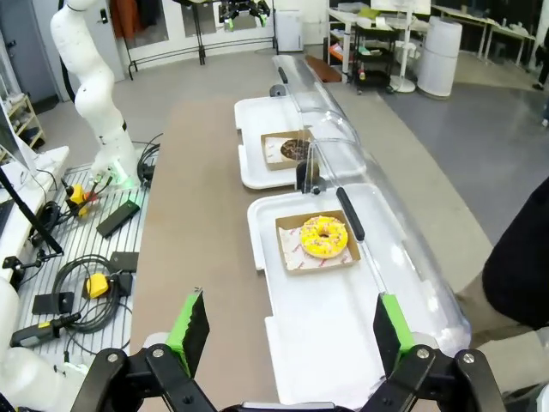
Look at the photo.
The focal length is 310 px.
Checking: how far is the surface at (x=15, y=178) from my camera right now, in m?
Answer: Approx. 0.988 metres.
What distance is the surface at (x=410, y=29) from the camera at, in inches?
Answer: Approx. 110.4 inches.
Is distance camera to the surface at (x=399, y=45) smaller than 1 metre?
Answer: Nope.
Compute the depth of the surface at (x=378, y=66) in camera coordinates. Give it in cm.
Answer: Approx. 304.3 centimetres.
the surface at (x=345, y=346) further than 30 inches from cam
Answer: Nope.
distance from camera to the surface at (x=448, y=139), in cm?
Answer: Approx. 236.1 centimetres.
